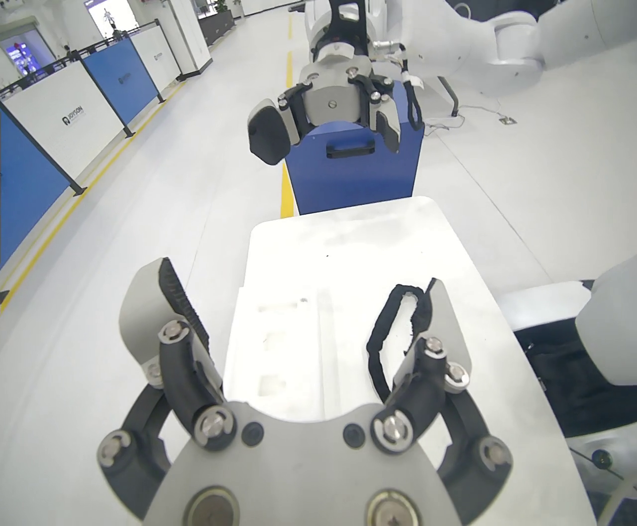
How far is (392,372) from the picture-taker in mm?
466

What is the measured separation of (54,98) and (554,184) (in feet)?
15.83

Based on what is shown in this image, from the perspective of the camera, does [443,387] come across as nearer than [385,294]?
Yes

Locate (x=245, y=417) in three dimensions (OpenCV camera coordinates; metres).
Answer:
(-0.016, 0.039, 0.061)

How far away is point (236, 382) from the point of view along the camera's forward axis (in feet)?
1.56

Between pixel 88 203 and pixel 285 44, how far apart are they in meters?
5.14

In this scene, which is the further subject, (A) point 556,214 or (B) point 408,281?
(A) point 556,214

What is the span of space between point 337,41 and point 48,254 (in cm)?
299.5

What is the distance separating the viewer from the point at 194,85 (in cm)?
450.4

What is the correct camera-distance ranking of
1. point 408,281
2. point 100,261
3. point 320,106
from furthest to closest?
point 100,261 → point 408,281 → point 320,106

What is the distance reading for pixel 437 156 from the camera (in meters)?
1.88

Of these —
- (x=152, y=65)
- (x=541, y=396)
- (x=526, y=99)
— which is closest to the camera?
(x=541, y=396)

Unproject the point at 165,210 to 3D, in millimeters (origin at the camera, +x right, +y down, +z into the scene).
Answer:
(-1242, -510, 2087)

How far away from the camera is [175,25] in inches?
165.12

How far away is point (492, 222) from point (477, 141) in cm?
96.5

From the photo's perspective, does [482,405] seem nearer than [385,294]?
Yes

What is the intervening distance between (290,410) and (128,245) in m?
2.07

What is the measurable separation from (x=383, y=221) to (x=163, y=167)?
2.83 metres

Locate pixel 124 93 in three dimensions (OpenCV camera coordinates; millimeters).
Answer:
(-2781, -2679, 3433)

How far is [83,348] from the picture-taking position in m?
1.36

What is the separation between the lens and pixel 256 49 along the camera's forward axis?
511.2cm

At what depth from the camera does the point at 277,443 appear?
5.6cm

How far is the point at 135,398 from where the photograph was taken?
1.13m
